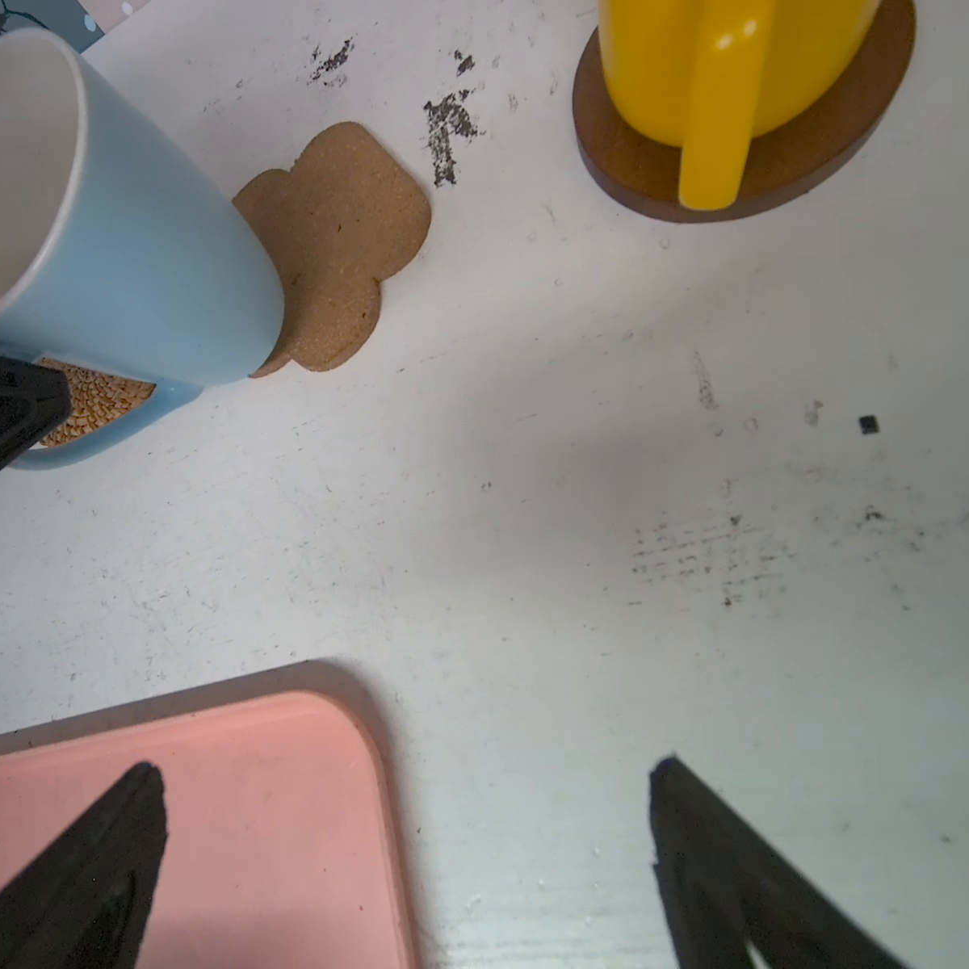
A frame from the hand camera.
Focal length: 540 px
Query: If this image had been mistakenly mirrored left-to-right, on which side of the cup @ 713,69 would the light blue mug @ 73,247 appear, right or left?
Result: right
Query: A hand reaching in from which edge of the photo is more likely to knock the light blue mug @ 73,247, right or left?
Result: left
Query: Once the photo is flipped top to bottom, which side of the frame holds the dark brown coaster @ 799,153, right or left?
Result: right
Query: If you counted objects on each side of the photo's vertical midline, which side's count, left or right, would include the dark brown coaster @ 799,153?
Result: right
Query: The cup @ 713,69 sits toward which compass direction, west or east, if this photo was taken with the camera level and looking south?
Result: west
